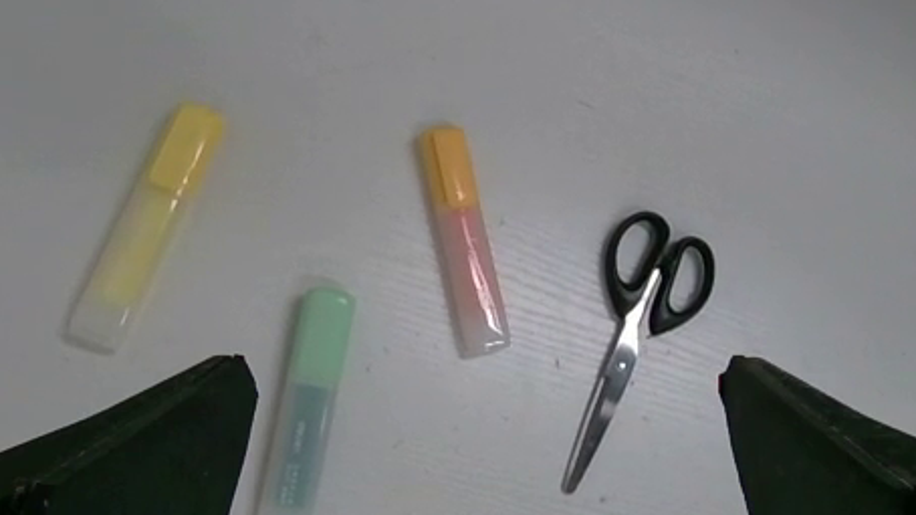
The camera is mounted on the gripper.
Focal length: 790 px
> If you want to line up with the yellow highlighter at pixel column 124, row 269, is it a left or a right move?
The yellow highlighter at pixel column 124, row 269? left.
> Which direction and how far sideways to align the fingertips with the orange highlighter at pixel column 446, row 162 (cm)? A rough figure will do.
Something like 3 centimetres left.
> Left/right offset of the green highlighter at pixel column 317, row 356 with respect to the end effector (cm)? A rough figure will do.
Just about 8 centimetres left.
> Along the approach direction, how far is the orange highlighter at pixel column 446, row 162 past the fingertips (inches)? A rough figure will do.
Around 9 inches forward.
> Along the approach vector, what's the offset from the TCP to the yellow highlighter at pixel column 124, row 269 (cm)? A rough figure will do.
The yellow highlighter at pixel column 124, row 269 is 14 centimetres ahead.
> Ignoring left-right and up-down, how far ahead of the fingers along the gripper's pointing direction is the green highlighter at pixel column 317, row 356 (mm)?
About 119 millimetres.
